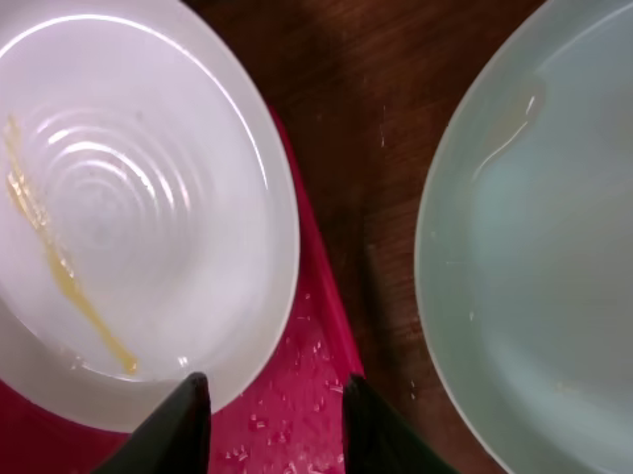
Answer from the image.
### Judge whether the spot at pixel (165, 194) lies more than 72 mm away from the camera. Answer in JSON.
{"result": true}

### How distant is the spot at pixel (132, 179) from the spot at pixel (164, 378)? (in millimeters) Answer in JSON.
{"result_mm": 89}

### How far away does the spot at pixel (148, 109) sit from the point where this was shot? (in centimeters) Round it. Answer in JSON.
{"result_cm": 16}

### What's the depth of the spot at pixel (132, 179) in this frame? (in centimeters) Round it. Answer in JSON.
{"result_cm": 17}

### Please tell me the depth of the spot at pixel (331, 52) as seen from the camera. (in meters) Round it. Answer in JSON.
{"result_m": 0.16}

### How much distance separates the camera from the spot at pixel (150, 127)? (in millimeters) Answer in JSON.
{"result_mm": 162}

